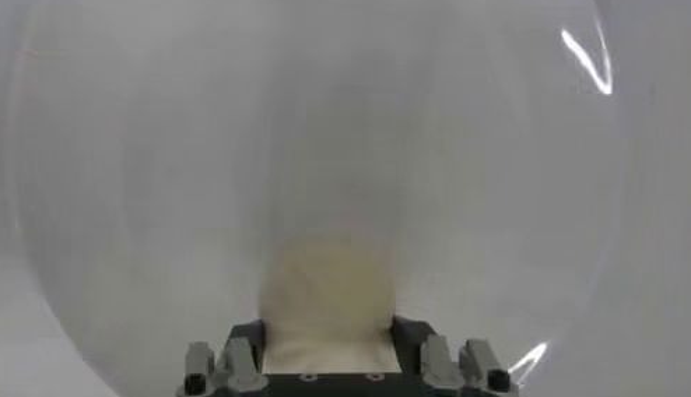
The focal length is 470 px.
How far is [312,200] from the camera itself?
255 millimetres

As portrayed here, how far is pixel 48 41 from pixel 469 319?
0.28 metres

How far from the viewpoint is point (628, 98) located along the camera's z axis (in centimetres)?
31.4

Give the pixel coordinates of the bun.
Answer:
[328, 288]

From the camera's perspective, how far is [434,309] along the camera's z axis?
28.3 cm

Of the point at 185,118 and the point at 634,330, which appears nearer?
the point at 185,118

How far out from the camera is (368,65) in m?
0.26

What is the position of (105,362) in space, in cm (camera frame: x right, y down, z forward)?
(-12.7, 8.7, 23.2)

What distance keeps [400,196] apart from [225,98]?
0.363 ft

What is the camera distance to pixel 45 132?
21.4cm

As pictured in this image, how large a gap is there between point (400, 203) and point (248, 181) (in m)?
0.09

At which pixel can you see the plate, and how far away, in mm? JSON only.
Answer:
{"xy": [140, 169], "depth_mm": 229}

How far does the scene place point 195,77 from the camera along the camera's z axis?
23.2 centimetres

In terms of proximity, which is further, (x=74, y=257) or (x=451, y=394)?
(x=74, y=257)

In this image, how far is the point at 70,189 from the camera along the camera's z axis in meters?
0.22

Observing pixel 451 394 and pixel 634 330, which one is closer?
pixel 451 394

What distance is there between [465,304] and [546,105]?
0.417 ft

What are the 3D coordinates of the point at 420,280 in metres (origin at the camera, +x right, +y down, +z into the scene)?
(0.044, 0.049, 0.278)

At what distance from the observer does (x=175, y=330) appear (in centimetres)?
24.2
